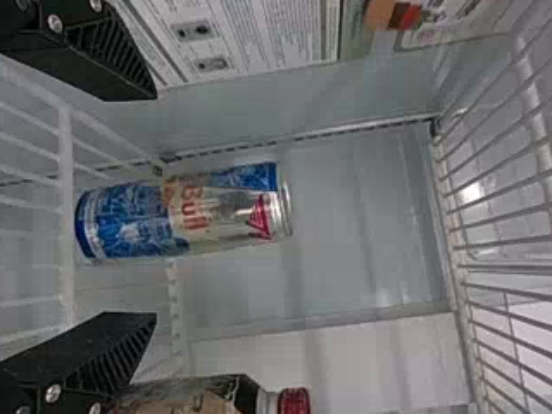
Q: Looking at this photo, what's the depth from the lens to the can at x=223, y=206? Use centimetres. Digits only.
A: 22.6
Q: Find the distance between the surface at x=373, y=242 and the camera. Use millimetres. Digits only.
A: 380
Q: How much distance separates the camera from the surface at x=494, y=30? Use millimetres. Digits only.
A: 220
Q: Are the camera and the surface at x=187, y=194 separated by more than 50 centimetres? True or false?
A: false
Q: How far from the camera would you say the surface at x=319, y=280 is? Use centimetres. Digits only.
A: 38.4
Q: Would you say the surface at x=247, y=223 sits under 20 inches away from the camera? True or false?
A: true
